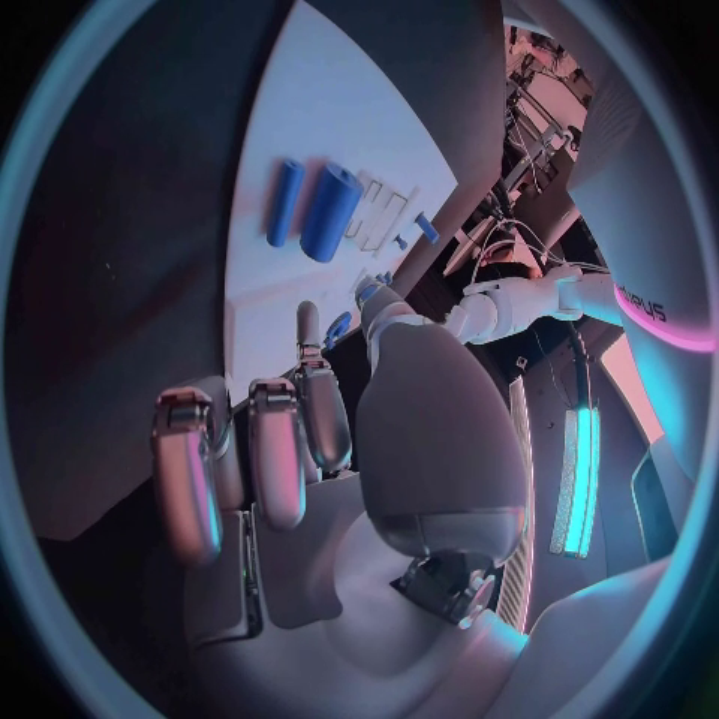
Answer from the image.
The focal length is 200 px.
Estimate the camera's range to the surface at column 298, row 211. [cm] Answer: Roughly 14.1 centimetres.
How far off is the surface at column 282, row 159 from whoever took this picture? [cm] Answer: I'd say 9.8 centimetres.
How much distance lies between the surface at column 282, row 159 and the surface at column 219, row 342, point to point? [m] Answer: Around 0.153 metres, point to point.
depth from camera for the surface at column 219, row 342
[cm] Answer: Around 18.2 centimetres.
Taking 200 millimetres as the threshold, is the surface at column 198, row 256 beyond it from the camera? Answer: no
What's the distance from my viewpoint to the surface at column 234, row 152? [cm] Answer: It's 7.7 centimetres away.
